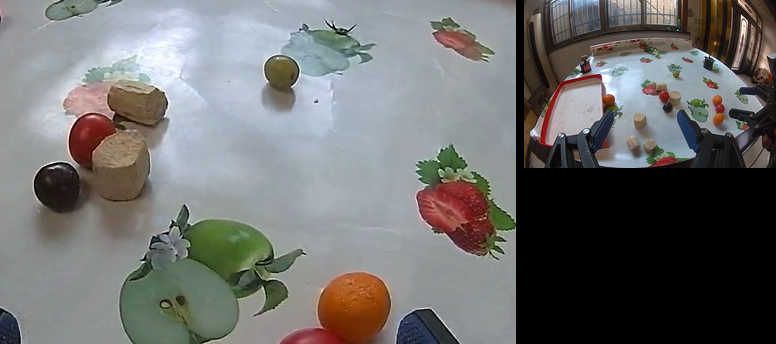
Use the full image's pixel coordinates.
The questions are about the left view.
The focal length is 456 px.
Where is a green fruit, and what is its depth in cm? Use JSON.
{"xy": [281, 72], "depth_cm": 33.5}
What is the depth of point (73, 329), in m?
0.211
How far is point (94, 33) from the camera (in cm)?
41.3
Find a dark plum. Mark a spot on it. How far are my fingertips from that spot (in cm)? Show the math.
Where the fingertips would meet: at (210, 305), depth ≈ 12.9 cm
Dark plum: at (56, 186), depth ≈ 25.2 cm
Ahead = object depth - fingertip depth = 25.2 - 12.9 = 12.3 cm
Right of the fingertips ≈ -8.7 cm
Down from the fingertips ≈ -3.3 cm
Straight-line distance = sqrt(ahead^2 + right^2 + down^2) = sqrt(12.3^2 + (-8.7)^2 + (-3.3)^2) = 15.4 cm
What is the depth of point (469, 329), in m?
0.204
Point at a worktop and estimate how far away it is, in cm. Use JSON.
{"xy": [269, 189], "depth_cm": 27.6}
